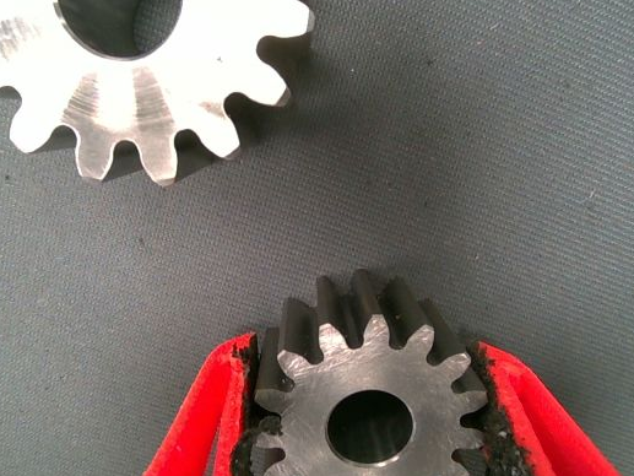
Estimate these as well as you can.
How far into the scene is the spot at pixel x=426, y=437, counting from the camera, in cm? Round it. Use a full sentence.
The estimated depth of the spot at pixel x=426, y=437 from the camera is 8 cm.
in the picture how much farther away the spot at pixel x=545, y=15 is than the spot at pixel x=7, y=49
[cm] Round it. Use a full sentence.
Seen from the camera, the spot at pixel x=545, y=15 lies further off than the spot at pixel x=7, y=49 by about 3 cm.
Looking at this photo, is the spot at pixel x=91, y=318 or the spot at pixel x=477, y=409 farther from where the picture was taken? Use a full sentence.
Looking at the spot at pixel x=91, y=318 and the spot at pixel x=477, y=409, the one further back is the spot at pixel x=91, y=318.
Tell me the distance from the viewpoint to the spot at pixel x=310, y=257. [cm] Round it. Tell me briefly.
The spot at pixel x=310, y=257 sits 10 cm from the camera.
